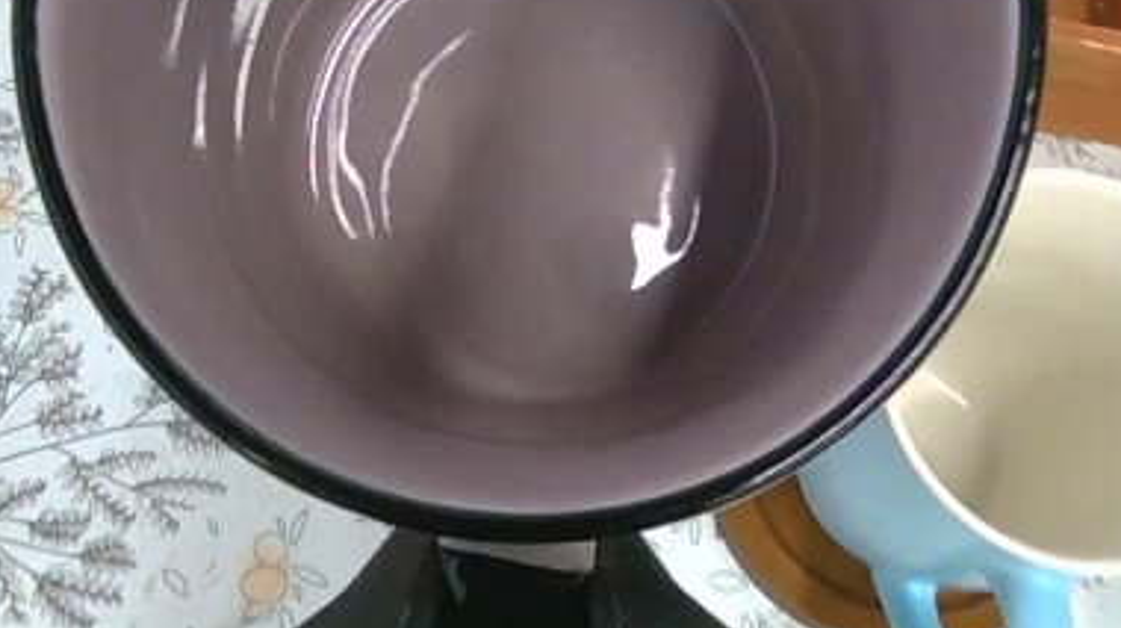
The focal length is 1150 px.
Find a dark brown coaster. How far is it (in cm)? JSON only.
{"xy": [789, 555], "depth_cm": 31.1}
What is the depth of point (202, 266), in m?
0.119
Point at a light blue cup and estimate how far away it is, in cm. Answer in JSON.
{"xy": [1084, 431], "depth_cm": 27.9}
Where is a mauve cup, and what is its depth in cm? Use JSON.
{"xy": [532, 30], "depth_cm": 14.2}
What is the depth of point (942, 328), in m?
0.097
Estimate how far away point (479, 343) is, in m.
0.148
